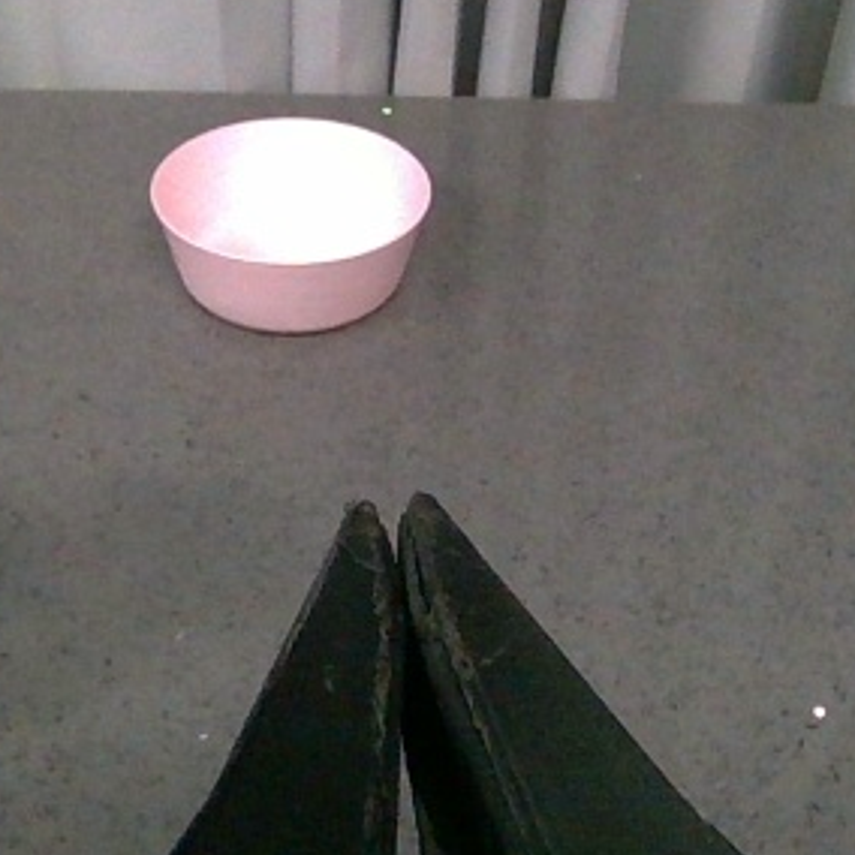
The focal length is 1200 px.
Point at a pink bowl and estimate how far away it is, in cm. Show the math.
Location: (287, 215)
Opposite edges: (161, 225), (419, 225)
Size in pixels = 419 − 161 = 258 px
True size ≈ 11.1 cm
Distance = focal length × true size ÷ size in pixels = 1200 × 11.1 ÷ 258 = 51.6 cm
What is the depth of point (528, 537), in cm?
41.1
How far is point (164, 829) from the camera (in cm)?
32.1
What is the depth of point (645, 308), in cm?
52.5
